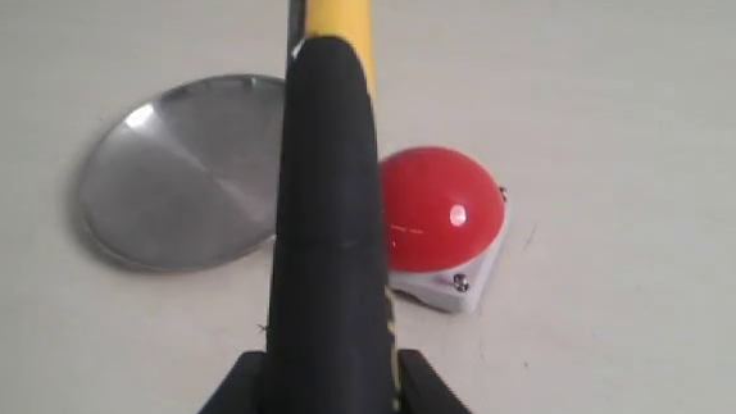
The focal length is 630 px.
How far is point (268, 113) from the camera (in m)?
0.511
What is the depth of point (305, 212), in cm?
10.3
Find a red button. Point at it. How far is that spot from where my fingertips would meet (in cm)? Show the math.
Where the fingertips would meet: at (331, 396), depth: about 12.0 cm
Red button: at (444, 205), depth: about 35.2 cm
Ahead = object depth - fingertip depth = 35.2 - 12.0 = 23.2 cm
Right of the fingertips: about 6.6 cm
Down from the fingertips: about -4.1 cm
Distance = sqrt(ahead^2 + right^2 + down^2) = sqrt(23.2^2 + 6.6^2 + (-4.1)^2) = 24.5 cm
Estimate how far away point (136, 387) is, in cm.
39.0
